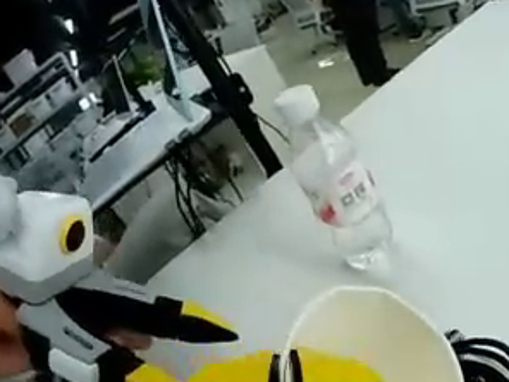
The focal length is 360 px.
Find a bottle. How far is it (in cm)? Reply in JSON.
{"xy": [336, 181], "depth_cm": 27.5}
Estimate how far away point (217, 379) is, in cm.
8.4
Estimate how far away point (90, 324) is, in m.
0.231
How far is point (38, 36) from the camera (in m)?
3.503
